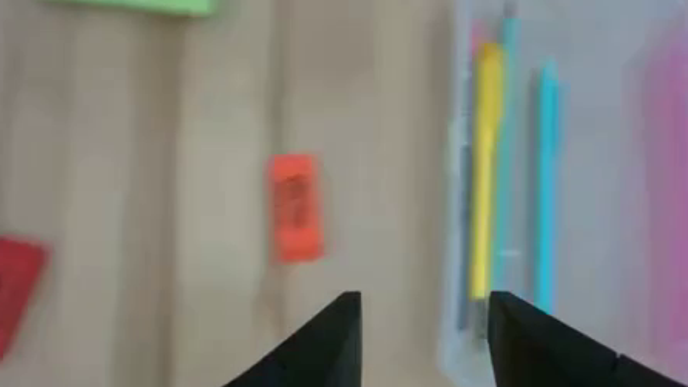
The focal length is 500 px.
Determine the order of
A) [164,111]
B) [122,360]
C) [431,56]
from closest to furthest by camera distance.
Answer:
1. [122,360]
2. [164,111]
3. [431,56]

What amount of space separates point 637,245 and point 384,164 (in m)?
0.151

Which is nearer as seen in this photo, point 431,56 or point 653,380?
point 653,380

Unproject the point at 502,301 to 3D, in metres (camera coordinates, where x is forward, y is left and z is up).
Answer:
(0.096, -0.031, -0.021)

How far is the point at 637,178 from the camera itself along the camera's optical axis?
27.8 cm

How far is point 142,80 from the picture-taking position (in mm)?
241

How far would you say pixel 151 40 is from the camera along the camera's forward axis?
24.5 centimetres

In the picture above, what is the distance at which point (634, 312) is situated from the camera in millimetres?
258

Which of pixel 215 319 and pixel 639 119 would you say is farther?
pixel 639 119

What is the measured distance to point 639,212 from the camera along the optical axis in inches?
10.73

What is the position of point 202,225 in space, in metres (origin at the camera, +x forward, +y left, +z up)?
(0.232, 0.064, -0.015)

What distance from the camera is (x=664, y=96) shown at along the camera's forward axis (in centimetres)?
27.1

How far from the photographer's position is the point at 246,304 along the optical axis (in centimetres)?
22.8

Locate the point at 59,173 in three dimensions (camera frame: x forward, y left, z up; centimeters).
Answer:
(22.6, 12.4, 0.8)

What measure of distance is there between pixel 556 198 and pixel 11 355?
0.877 ft

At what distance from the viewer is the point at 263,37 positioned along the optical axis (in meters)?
0.256

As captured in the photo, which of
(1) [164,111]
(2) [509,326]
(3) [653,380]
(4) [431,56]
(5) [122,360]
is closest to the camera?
(3) [653,380]

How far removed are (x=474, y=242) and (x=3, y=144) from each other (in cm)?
21.8

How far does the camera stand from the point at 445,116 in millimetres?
265

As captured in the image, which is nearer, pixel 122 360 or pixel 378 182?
pixel 122 360

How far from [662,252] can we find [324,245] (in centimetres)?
18.1

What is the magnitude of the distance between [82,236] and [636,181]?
28.9 cm

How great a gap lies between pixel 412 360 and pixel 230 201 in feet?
0.379
